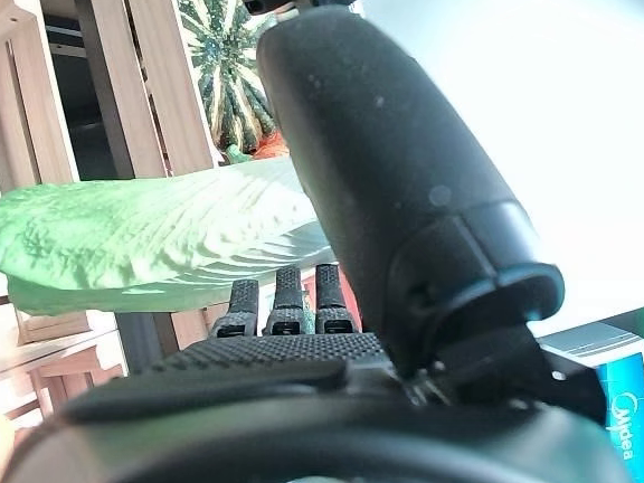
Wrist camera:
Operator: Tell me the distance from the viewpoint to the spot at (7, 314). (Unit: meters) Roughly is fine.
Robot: 0.41
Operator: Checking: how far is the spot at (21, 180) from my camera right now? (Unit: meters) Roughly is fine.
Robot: 0.43
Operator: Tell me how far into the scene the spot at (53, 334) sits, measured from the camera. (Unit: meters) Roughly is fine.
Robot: 0.39
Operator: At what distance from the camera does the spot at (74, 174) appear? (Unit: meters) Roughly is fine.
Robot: 0.41
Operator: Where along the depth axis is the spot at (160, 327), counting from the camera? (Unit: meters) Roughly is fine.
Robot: 0.41
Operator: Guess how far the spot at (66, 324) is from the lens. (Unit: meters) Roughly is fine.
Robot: 0.39
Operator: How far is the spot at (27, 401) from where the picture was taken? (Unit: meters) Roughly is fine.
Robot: 0.40
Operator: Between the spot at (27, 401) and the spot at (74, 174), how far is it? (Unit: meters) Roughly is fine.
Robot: 0.28
